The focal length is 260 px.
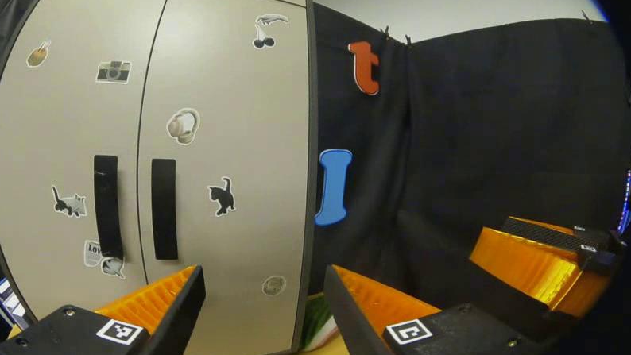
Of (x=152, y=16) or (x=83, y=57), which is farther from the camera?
(x=152, y=16)

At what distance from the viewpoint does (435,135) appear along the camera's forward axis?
3.444 feet

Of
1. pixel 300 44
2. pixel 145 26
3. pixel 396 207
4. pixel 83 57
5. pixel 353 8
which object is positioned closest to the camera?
pixel 83 57

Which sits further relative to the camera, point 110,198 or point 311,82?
point 311,82

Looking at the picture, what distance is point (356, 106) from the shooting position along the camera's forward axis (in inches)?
38.92

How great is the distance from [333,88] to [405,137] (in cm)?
47.6

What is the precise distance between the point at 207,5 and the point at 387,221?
46.08 inches

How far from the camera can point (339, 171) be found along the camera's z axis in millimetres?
1001

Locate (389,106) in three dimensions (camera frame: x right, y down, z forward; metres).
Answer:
(0.353, -0.361, 1.096)

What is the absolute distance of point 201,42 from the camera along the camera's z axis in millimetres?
302

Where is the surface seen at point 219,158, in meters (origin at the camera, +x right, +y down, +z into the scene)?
(-0.136, -0.030, 0.342)

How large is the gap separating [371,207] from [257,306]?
796mm

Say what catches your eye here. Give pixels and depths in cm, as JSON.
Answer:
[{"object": "cabinet", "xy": [156, 147], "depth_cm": 28.8}]

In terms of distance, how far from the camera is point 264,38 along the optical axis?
358 mm

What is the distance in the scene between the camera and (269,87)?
374mm

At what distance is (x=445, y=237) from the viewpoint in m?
0.972

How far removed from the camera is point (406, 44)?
1.201 metres

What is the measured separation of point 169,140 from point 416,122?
1.099 metres
